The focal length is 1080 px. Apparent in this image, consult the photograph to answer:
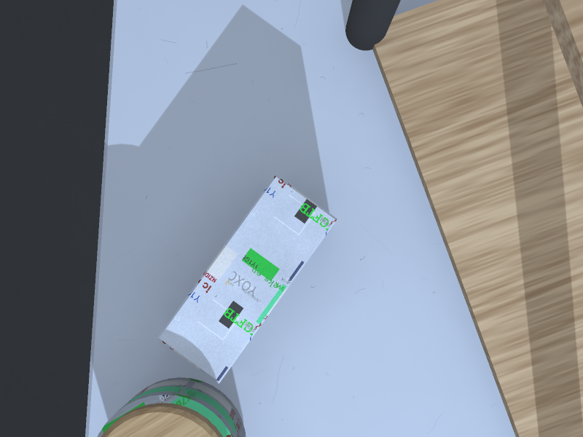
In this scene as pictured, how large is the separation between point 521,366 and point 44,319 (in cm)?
73.5

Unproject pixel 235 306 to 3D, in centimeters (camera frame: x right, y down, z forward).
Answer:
(-2.4, 3.8, 46.6)

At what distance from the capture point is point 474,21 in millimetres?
528

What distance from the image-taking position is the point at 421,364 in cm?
53.3

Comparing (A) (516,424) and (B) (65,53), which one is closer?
(A) (516,424)

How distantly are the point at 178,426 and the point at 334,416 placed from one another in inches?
4.56

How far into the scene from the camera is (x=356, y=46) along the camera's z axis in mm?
534

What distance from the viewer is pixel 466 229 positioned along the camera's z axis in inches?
20.64

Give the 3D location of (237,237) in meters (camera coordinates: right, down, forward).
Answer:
(-0.023, 0.008, 0.467)

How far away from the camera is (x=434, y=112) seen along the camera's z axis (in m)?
0.527

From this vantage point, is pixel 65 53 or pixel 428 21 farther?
pixel 65 53

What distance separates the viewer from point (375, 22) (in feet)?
1.563

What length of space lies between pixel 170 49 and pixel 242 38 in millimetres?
36

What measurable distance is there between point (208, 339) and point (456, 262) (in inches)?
5.22

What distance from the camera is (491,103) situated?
527mm

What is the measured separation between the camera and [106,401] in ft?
1.745
